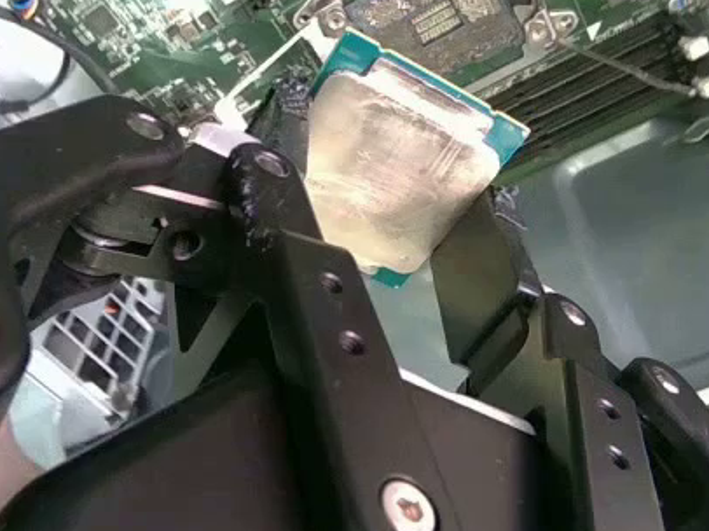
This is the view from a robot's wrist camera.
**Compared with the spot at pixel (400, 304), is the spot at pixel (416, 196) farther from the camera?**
No

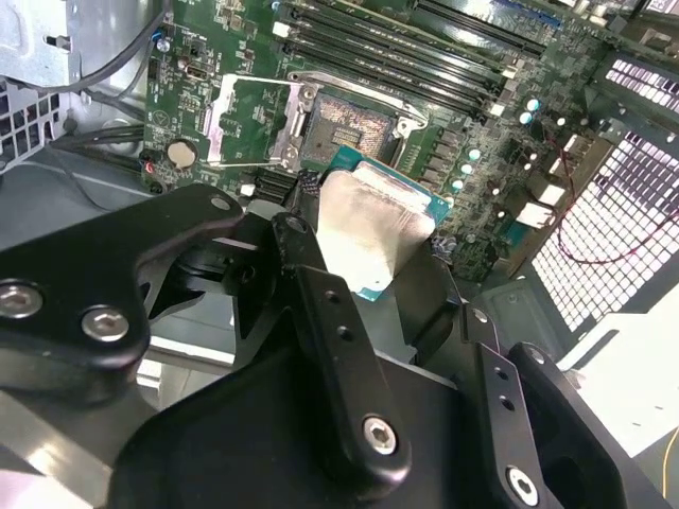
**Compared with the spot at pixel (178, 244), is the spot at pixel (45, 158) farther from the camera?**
Yes

